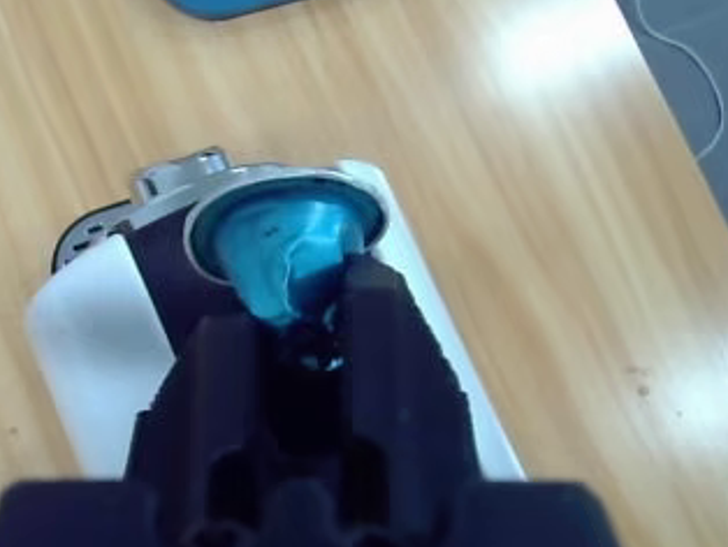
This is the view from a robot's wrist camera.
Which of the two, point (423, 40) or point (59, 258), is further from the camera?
Of point (423, 40) and point (59, 258), the more remote from the camera is point (423, 40).
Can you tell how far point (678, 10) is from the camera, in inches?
The estimated depth of point (678, 10) from the camera is 63.5 inches.
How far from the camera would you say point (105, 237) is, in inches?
From the lens, point (105, 237) is about 5.5 inches away.
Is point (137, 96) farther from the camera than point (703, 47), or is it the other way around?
For point (137, 96) versus point (703, 47), the deeper object is point (703, 47).
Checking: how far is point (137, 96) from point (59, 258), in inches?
Taking depth into account, point (137, 96) and point (59, 258) are 4.3 inches apart.
